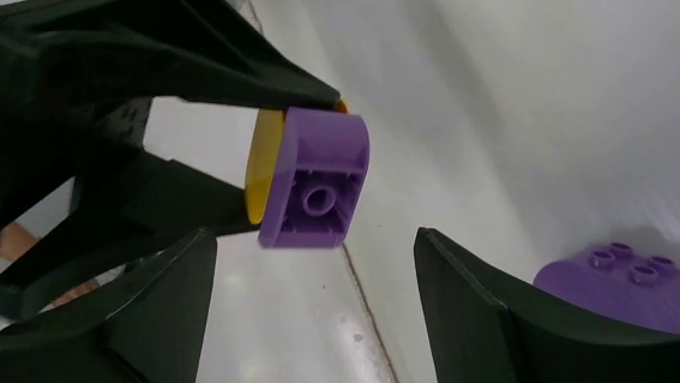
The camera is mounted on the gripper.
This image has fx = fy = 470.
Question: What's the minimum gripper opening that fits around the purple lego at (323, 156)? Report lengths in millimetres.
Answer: around 35 millimetres

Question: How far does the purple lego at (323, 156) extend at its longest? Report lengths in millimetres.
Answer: around 56 millimetres

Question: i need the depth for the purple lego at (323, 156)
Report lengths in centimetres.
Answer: around 17.8 centimetres

